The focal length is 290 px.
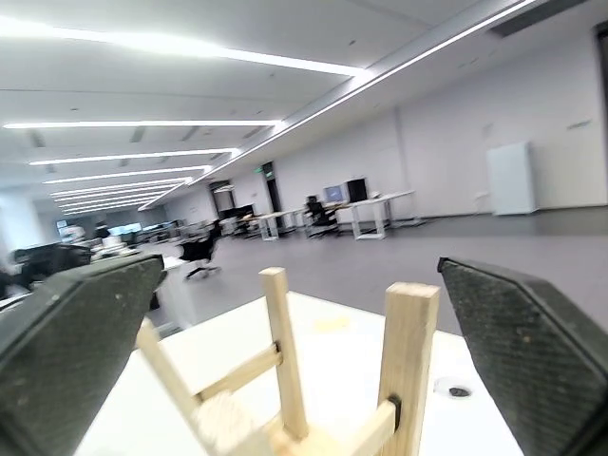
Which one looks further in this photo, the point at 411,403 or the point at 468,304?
the point at 411,403

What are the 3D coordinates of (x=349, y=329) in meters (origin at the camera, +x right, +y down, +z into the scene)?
(0.099, 0.181, 0.616)

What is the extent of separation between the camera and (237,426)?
16.8 cm

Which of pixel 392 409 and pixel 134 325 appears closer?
pixel 134 325

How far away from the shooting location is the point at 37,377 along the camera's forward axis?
6.2 cm

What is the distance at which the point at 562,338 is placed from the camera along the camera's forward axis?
60 millimetres

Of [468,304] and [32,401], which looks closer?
[32,401]

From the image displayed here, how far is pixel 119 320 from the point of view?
8.3 centimetres

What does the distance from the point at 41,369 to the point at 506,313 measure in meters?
0.111

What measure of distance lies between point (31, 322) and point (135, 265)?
0.101 feet

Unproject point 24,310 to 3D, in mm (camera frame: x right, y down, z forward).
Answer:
(-63, 15, 65)

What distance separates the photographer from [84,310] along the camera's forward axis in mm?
72

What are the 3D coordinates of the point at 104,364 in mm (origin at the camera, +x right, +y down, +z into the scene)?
(-54, 33, 79)

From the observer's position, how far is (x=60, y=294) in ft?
0.222

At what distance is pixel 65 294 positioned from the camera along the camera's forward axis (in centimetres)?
6.8

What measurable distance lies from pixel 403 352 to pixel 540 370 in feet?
0.459

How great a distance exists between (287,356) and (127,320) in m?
0.246

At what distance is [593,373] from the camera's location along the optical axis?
0.054m

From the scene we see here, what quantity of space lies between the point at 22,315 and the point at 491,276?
11.5cm

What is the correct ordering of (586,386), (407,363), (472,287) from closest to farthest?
1. (586,386)
2. (472,287)
3. (407,363)

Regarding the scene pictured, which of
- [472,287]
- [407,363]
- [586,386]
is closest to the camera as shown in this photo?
[586,386]

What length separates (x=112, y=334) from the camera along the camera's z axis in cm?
8.1
